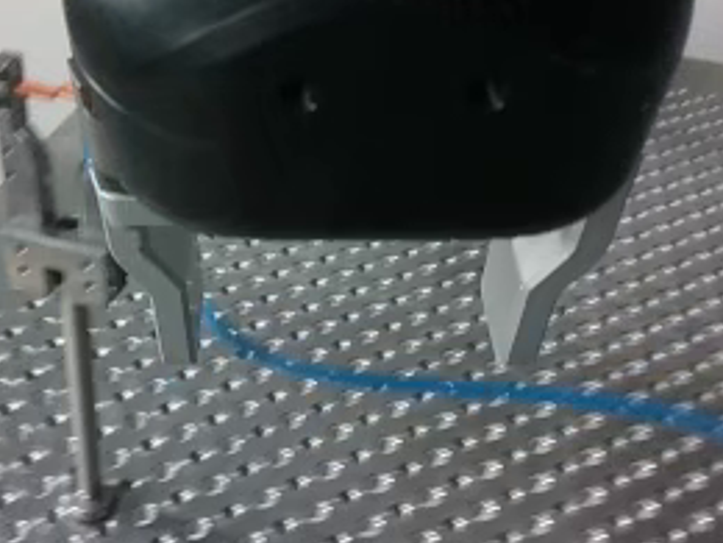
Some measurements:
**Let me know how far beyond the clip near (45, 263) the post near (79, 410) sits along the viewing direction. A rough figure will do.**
4 cm

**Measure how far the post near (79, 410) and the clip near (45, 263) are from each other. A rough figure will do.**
7 cm

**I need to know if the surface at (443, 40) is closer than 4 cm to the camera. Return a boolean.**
False

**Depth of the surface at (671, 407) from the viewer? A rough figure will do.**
38 cm

